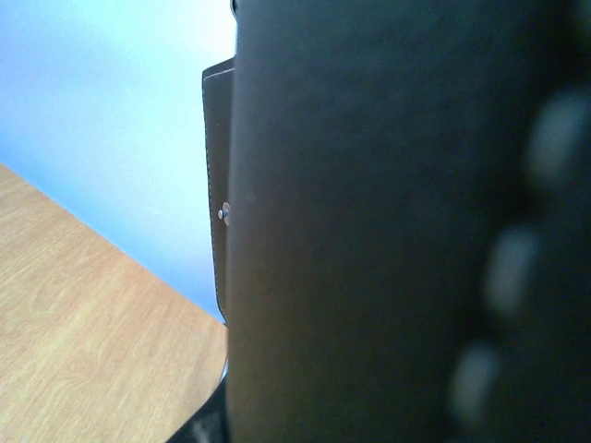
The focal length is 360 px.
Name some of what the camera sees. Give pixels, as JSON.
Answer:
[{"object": "card holder", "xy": [369, 232]}]

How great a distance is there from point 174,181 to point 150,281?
0.211 meters

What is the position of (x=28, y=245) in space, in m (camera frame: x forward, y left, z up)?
(0.598, 0.442, -0.044)

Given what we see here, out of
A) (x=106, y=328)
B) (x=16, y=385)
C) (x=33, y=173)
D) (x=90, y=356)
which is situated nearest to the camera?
(x=16, y=385)

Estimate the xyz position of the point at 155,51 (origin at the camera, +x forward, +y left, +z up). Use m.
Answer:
(0.605, 0.231, 0.283)

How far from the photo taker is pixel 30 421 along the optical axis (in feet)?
1.466

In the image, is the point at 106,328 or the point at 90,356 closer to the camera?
the point at 90,356

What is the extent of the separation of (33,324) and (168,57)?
467 millimetres

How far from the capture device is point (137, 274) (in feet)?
2.366

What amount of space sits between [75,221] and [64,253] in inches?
3.48

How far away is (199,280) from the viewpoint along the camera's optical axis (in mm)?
806

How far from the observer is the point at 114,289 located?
66.1cm

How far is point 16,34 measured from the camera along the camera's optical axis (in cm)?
60.6

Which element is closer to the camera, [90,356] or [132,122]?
[90,356]

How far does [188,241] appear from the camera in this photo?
76.0 centimetres

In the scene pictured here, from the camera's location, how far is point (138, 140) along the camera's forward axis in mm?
672

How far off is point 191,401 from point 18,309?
1.009 feet

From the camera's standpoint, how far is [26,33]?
604 mm
